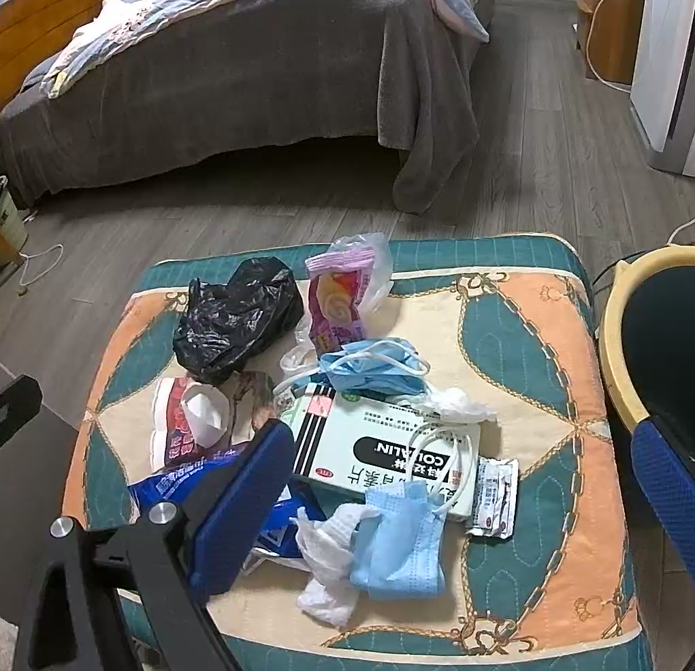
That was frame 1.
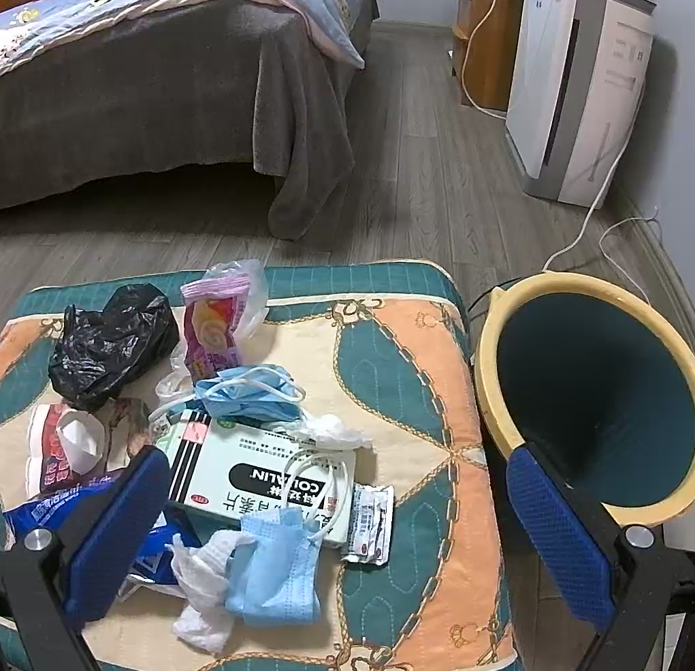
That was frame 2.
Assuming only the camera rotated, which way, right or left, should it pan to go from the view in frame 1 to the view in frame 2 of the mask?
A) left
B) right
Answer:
B
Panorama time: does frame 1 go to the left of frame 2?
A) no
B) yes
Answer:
B
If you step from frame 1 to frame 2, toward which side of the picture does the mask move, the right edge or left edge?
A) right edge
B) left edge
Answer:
B
